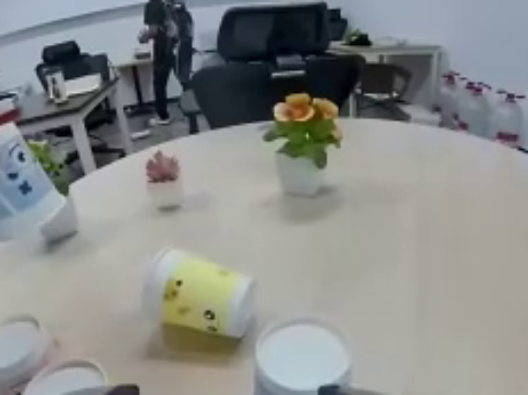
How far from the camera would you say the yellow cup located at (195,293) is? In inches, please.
10.9
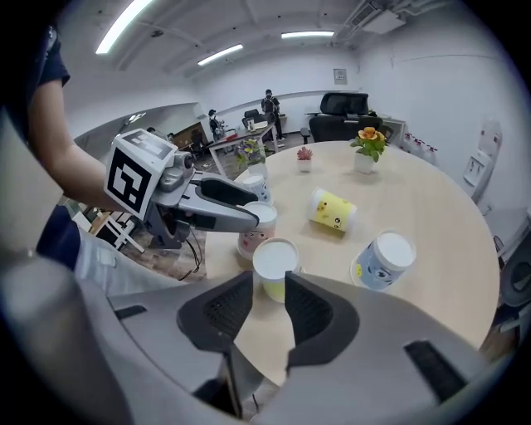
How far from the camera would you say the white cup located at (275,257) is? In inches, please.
5.6
